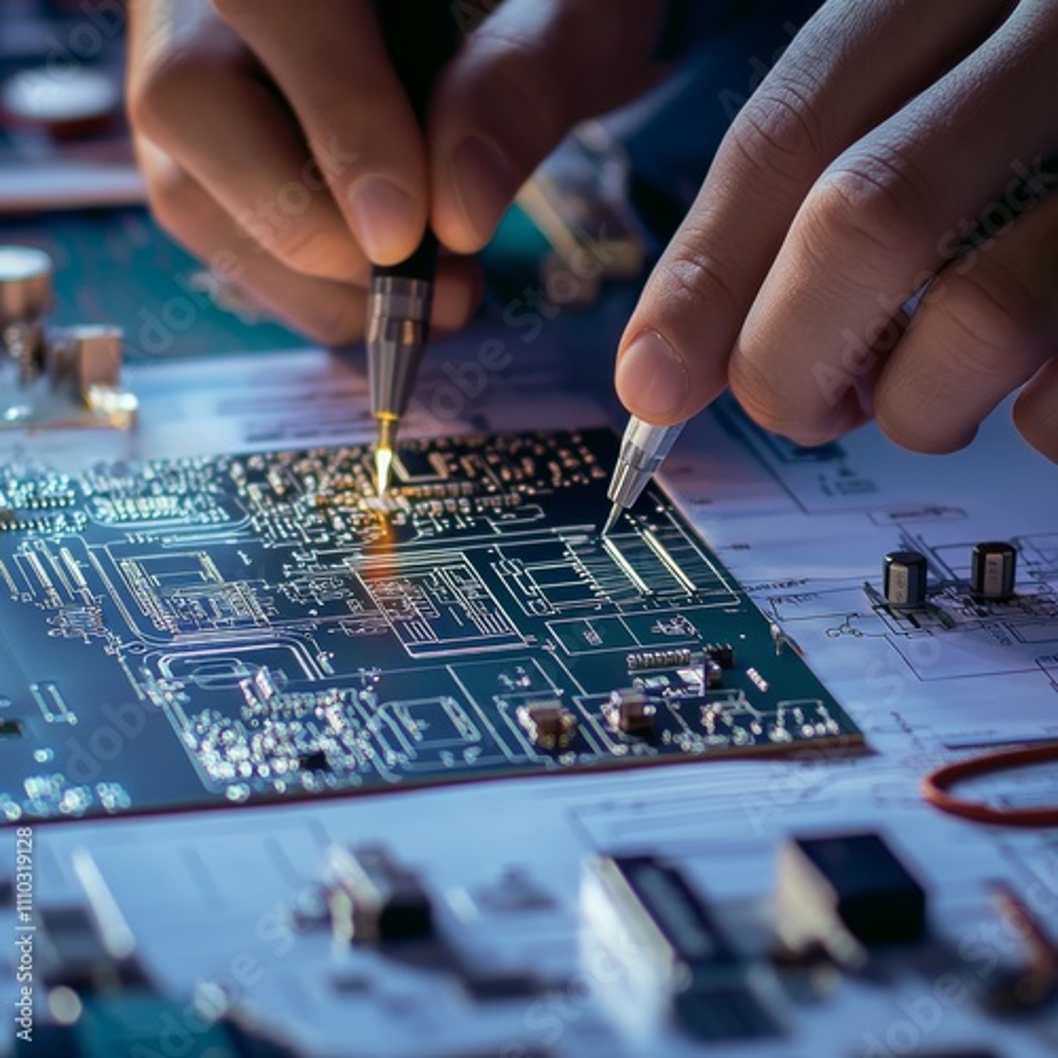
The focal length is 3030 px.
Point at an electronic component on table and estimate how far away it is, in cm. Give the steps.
Position in the image: (673, 949)
Edge pixels: (593, 862), (754, 1037)
Span in the image = √((754 - 593)² + (1037 - 862)²) = 238 px
Physical span ≈ 2.8 cm
Distance from the camera = focal length × physical span / span in the image = 3030 × 2.8 / 238 = 35.6 cm
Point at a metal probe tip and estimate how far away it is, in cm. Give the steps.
Position in the image: (384, 455)
Edge pixels: (381, 496), (386, 420)
Span in the image = √((386 - 381)² + (496 - 420)²) = 76 px
Physical span ≈ 1.2 cm
Distance from the camera = focal length × physical span / span in the image = 3030 × 1.2 / 76 = 47.8 cm
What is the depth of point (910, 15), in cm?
43.4
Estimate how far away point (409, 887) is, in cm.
35.8
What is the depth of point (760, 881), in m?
0.363
